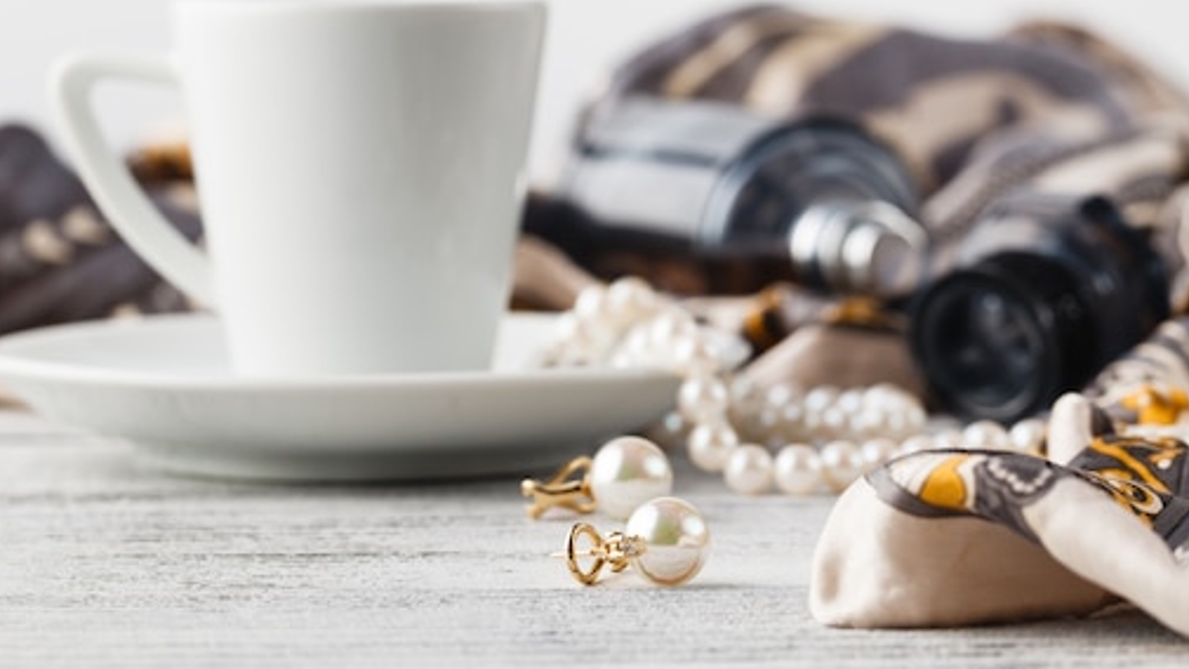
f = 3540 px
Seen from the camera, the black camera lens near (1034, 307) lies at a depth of 27.4 in.
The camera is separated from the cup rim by 25.5 in.
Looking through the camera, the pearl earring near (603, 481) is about 23.3 in away.
